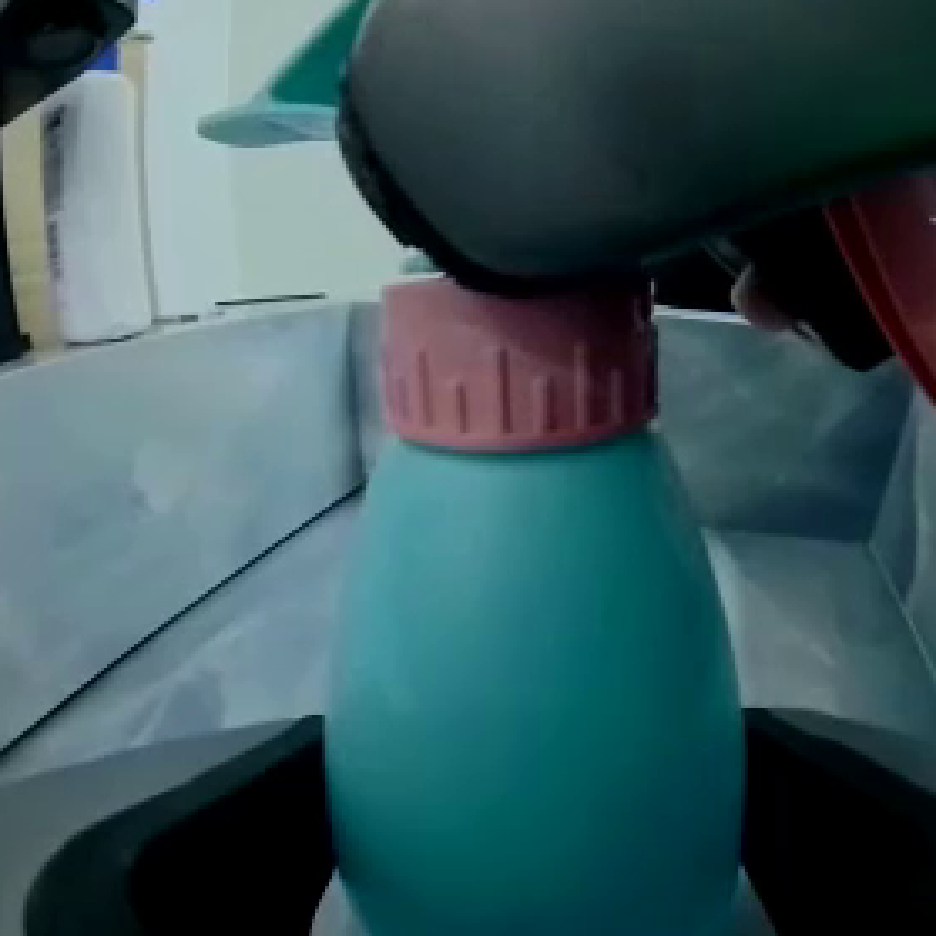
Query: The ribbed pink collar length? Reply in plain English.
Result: At full length, the ribbed pink collar measures close to 0.026 m.
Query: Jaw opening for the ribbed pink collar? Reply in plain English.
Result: Measured across, the ribbed pink collar comes to 0.013 m.
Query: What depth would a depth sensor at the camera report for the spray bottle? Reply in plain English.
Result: The spray bottle is at a depth of 0.043 m.
